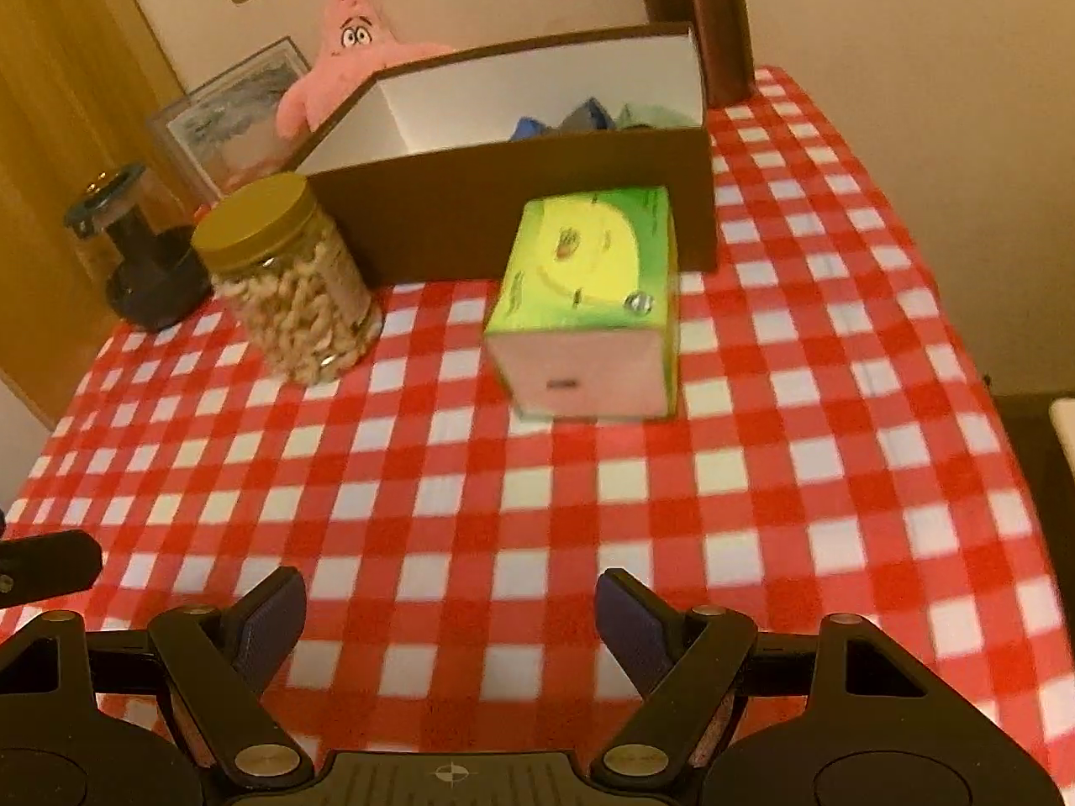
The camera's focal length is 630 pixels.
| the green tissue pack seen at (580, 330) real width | 9.5 cm |
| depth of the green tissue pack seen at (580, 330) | 31.5 cm |
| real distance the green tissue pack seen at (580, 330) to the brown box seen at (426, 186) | 18.9 cm |
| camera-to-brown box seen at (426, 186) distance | 43.1 cm |
